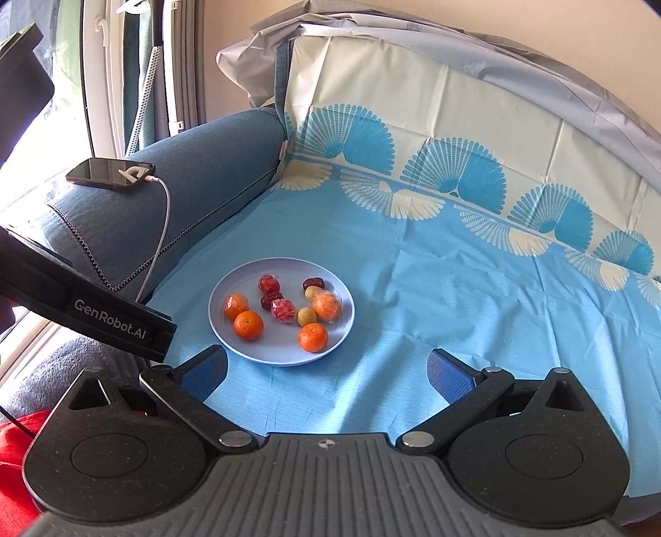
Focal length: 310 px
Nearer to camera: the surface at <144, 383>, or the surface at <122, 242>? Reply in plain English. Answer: the surface at <144, 383>
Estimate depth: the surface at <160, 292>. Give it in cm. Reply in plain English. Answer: It's roughly 40.1 cm from the lens.
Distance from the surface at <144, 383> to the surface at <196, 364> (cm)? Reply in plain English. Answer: It's about 2.6 cm.
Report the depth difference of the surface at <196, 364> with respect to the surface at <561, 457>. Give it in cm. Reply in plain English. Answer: The surface at <196, 364> sits 6.0 cm further back.
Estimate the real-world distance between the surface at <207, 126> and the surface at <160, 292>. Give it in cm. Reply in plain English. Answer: Roughly 41.2 cm in a straight line.
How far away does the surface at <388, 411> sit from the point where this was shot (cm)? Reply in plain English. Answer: The depth is 32.8 cm.
